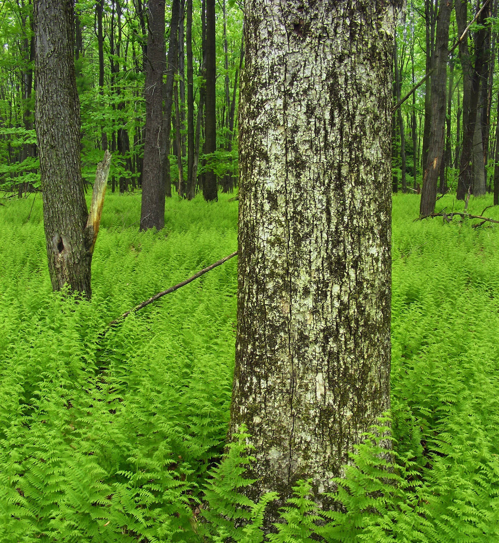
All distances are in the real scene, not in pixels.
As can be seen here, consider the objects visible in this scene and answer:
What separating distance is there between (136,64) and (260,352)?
1620cm

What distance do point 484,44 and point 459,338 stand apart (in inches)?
614

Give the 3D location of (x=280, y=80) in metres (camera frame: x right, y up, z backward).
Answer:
(0.17, 1.01, -2.05)

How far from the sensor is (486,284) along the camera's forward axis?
21.0 feet

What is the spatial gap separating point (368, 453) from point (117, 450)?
1.62 metres

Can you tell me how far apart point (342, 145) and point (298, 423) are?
151 centimetres

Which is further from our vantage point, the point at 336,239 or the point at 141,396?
the point at 141,396

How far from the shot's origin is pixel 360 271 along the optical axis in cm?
208

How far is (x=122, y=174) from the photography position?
1298 centimetres

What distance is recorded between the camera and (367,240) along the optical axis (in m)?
2.09

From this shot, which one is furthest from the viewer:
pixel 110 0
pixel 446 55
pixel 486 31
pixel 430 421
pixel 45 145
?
pixel 110 0

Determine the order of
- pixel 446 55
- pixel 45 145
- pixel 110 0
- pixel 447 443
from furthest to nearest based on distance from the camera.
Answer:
pixel 110 0 > pixel 446 55 > pixel 45 145 > pixel 447 443

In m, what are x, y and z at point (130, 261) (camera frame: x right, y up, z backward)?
(-2.27, 0.18, -7.33)

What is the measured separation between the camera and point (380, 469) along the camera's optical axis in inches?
83.7

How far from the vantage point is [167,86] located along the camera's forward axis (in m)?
14.7

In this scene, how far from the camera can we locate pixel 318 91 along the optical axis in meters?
2.01

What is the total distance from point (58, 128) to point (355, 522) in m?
5.58

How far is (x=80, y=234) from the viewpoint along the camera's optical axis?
5316 millimetres

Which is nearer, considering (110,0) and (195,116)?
(110,0)

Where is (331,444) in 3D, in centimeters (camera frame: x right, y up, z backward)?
(45, -95, -210)

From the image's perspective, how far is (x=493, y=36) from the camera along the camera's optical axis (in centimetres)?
2038

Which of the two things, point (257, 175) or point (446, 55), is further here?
point (446, 55)

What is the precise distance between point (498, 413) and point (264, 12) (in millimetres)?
3131
